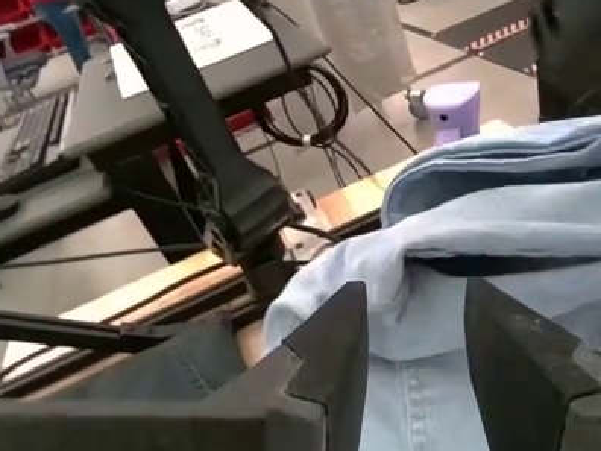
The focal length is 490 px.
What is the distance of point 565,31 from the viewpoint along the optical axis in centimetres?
15.9

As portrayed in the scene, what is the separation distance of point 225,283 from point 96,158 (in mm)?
328

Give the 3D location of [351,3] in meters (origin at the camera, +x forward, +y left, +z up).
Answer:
(1.964, -0.209, 0.901)

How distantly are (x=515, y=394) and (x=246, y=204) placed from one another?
1.439ft

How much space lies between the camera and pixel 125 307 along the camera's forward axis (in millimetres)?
682

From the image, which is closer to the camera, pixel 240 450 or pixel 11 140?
pixel 240 450

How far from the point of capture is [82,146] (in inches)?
31.36

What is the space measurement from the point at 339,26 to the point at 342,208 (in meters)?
1.510

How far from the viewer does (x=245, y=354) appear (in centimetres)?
55.3

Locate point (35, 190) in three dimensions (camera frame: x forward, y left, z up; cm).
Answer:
(92.7, 46.3, 6.2)

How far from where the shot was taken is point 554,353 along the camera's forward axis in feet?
0.216

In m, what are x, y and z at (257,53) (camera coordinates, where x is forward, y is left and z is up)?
(0.874, 0.073, 0.302)

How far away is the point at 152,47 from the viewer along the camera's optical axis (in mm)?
414

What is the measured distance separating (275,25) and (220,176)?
1.953 feet

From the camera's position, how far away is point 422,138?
91.40 inches

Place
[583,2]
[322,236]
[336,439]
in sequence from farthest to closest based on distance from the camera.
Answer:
[322,236], [583,2], [336,439]

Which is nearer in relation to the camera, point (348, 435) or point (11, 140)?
point (348, 435)

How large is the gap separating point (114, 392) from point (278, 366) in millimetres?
510

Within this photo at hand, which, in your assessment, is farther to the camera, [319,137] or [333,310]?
[319,137]

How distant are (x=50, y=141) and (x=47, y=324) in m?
0.577

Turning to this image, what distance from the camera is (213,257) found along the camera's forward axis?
707 mm

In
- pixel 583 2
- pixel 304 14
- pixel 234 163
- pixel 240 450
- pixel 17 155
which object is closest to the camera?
pixel 240 450

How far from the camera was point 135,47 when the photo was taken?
0.412 metres
